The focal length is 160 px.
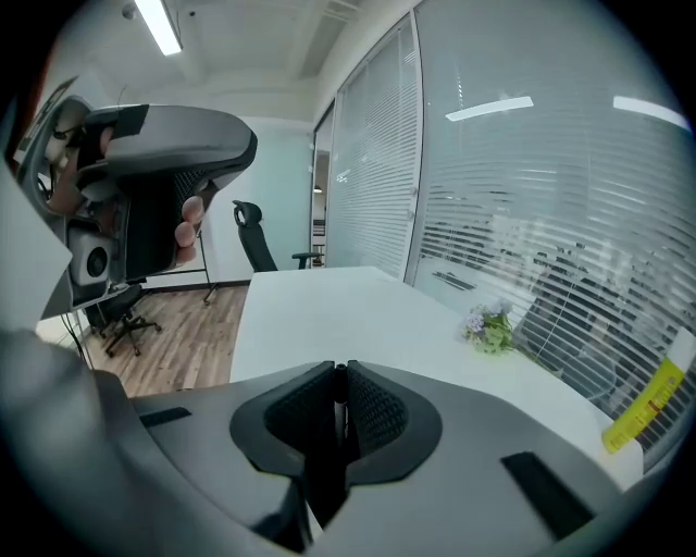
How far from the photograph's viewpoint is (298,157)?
6.288ft

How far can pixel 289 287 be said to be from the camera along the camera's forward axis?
21.56 inches

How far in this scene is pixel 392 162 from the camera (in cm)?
67.8

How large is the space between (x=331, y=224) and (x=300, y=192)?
110.4 centimetres

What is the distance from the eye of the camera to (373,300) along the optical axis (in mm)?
514

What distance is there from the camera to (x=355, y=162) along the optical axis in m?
0.985

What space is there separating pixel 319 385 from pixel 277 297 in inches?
17.62

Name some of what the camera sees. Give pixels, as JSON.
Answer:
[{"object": "yellow bottle", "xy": [644, 405]}, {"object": "marker", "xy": [335, 382]}]

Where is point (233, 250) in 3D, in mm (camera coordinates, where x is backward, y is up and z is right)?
(-2075, 386, -1643)

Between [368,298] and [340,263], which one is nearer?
[368,298]

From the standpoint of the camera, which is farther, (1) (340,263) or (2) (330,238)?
(2) (330,238)

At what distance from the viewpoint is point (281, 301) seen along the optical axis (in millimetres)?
458

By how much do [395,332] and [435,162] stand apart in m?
0.592

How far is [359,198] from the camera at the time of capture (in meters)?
0.982

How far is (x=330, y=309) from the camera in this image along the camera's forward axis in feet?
1.460

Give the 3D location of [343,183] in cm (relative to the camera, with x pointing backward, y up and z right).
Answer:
(-117.4, 73.3, -3.3)

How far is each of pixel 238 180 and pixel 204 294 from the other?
167.5 cm

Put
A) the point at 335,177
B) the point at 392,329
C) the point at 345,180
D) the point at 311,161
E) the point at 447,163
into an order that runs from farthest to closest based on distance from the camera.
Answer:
the point at 311,161, the point at 335,177, the point at 345,180, the point at 447,163, the point at 392,329
